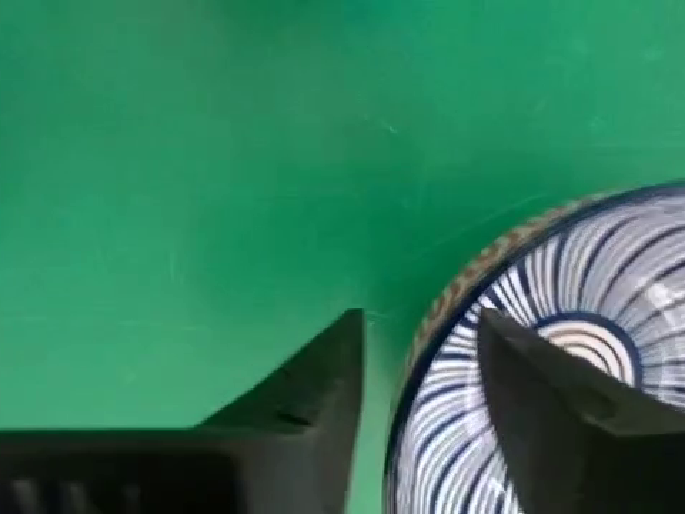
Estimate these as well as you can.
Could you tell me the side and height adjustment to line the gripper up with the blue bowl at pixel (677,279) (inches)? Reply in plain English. Needs 2.7in to the right and 0.2in up to point at the blue bowl.
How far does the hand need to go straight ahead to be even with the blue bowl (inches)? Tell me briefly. 0.9in in the pointing direction.
